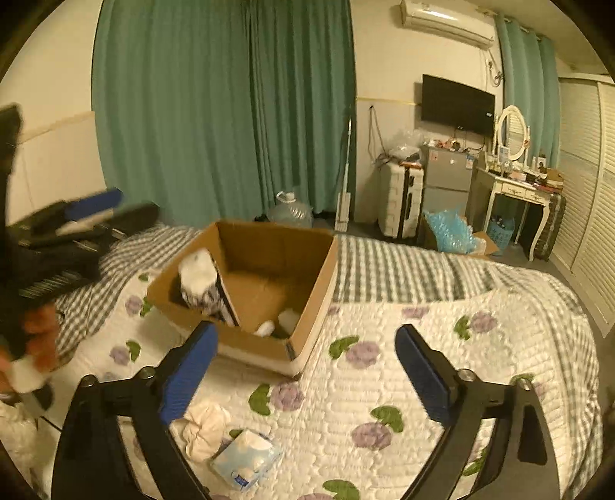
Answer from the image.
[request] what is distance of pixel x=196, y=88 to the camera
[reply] ~105 cm
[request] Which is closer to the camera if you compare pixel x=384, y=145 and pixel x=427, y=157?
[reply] Pixel x=427, y=157
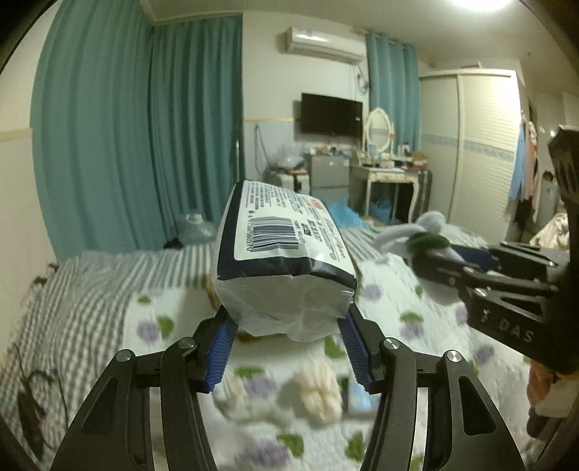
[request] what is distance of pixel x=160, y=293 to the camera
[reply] ~37 cm
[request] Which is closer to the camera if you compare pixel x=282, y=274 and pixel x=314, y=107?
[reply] Pixel x=282, y=274
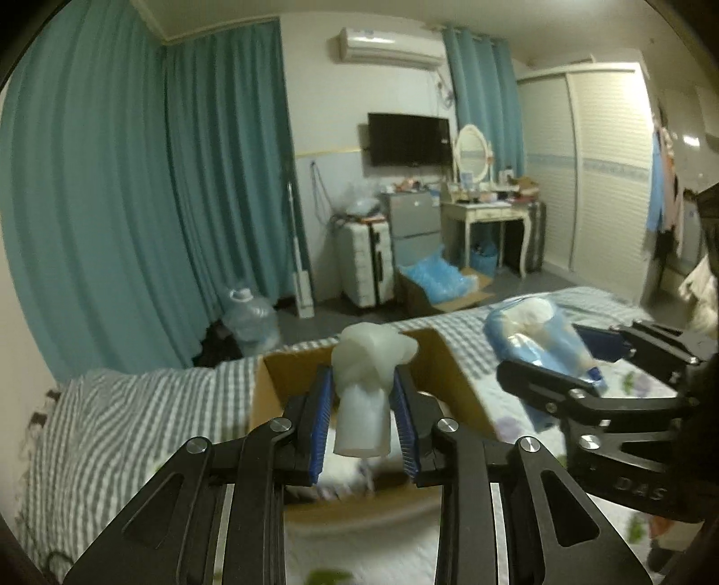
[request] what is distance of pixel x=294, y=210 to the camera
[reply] ~193 cm
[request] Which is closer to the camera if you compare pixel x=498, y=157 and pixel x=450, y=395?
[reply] Pixel x=450, y=395
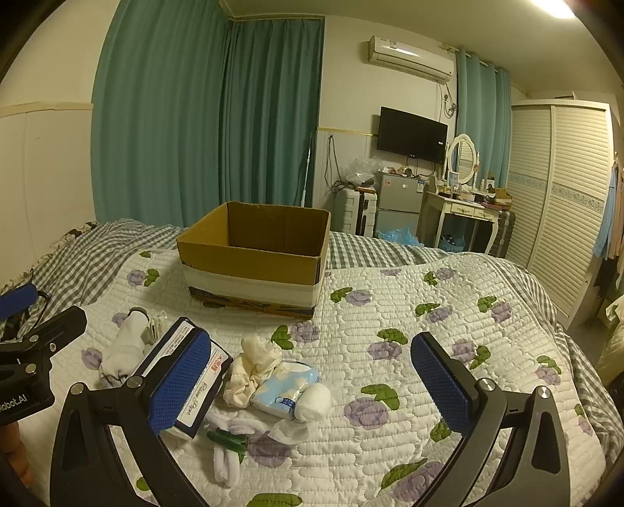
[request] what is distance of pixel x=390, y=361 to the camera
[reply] ~29 cm
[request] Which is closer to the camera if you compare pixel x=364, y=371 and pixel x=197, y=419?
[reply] Pixel x=197, y=419
